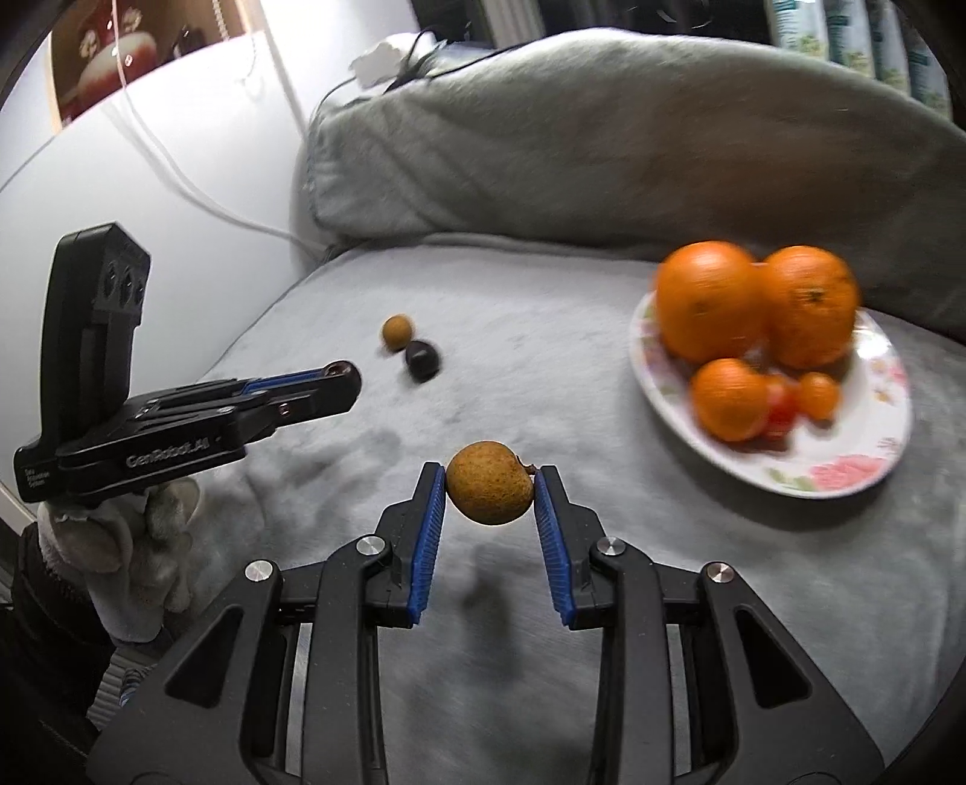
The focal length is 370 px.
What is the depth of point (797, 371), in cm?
16.1
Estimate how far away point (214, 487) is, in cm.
21.8
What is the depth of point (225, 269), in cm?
36.5
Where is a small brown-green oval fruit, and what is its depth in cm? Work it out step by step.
Position in the image: (488, 483)
Edge pixels: (461, 450), (515, 519)
Span in pixels = √((515 - 461)² + (519 - 450)²) = 88 px
Actual span ≈ 2.8 cm
Distance from the camera = focal length · actual span / span in pixels = 370 · 2.8 / 88 = 11.8 cm
